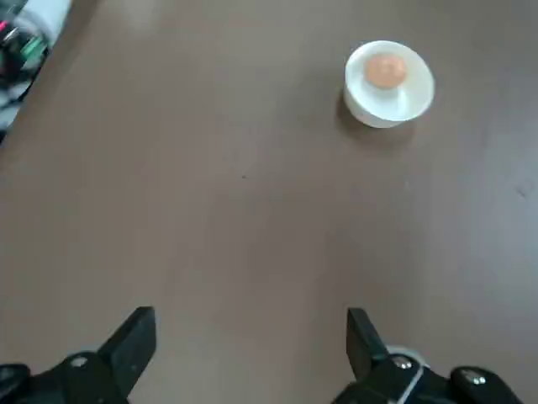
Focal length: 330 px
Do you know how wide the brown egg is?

0.056 m

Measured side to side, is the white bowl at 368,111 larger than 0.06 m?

yes

